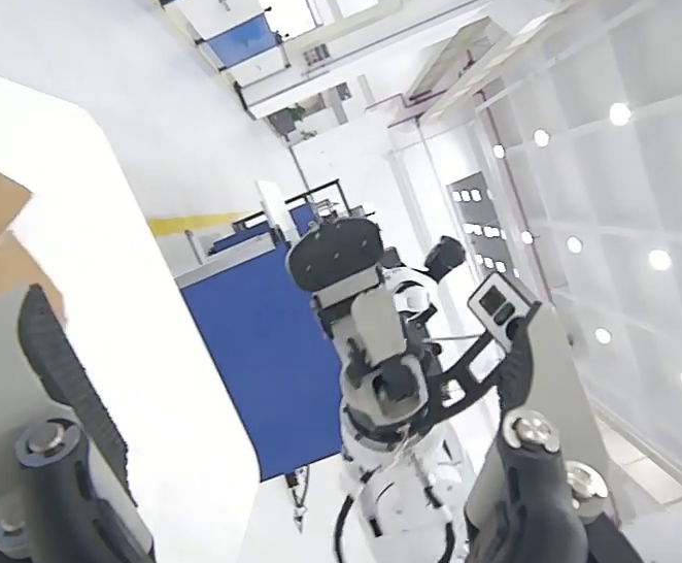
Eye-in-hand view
(1) Estimate the camera's range to the surface at [307, 33]. Report lengths in m.
Solution: 6.05 m.
(2) between the surface at [597, 84] and the surface at [355, 134] which is further from camera
Solution: The surface at [355, 134].
(3) Now determine: the surface at [194, 242] or the surface at [655, 24], which is farther from the camera?
Solution: The surface at [655, 24].
(4) distance from camera to the surface at [150, 174]? Report lengths in m.
Solution: 2.84 m.
(5) distance camera the surface at [388, 331]
Report lengths in m.
Solution: 0.29 m.
(6) I'd like to know the distance between the surface at [194, 242] and the surface at [307, 33]. Report lengths in m.
Solution: 4.11 m.
(7) How far is it from the surface at [388, 331] over to the surface at [355, 134]? Report lengths in m.
Solution: 7.33 m.
